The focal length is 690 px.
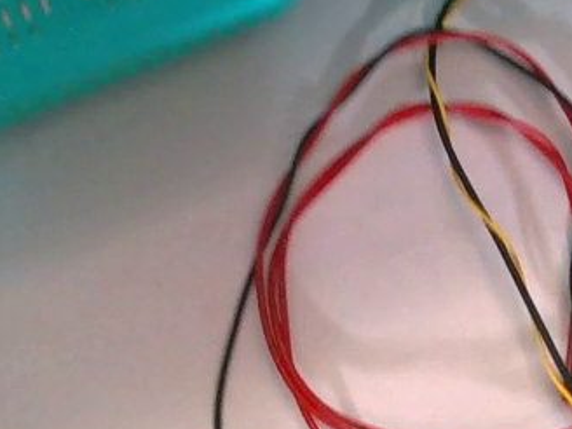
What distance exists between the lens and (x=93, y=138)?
0.294 m

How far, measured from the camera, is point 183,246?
28.6cm

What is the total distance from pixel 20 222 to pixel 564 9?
25.7 centimetres

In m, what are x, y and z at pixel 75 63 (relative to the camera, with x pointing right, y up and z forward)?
(-0.059, 0.042, 0.192)

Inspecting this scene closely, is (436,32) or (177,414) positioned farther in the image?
(436,32)

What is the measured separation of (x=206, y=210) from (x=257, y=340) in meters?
0.058

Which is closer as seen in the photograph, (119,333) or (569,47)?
(119,333)

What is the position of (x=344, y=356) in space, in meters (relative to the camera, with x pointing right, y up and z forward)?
(0.024, -0.057, 0.278)

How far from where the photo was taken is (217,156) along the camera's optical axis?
293 mm

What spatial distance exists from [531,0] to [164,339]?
0.721ft

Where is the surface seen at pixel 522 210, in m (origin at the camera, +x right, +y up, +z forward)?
(0.100, 0.002, 0.289)

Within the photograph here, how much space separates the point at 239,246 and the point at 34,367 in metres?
0.095

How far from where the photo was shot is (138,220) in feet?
0.944

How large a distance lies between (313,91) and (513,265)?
0.112 m

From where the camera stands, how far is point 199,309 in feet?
0.922

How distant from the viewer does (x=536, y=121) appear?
0.972ft

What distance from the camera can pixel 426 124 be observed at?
0.970 feet

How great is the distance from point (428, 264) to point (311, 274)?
4.9cm

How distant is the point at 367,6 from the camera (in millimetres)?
306

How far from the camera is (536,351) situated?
0.912 ft

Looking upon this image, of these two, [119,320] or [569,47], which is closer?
[119,320]
